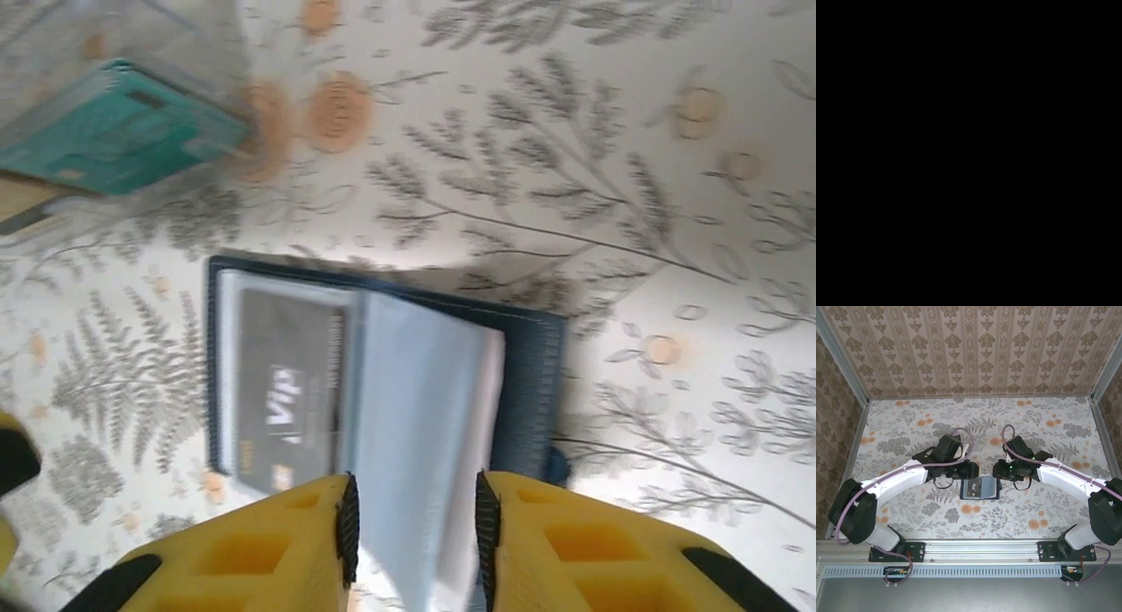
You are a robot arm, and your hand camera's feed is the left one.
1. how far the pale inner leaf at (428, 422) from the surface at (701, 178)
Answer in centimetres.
10.6
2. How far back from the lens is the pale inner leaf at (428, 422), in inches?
6.1
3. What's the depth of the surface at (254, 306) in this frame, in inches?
8.0
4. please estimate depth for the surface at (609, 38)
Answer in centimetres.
14.3
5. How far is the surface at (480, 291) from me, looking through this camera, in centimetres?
17.0
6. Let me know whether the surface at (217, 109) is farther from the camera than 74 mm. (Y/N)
Y
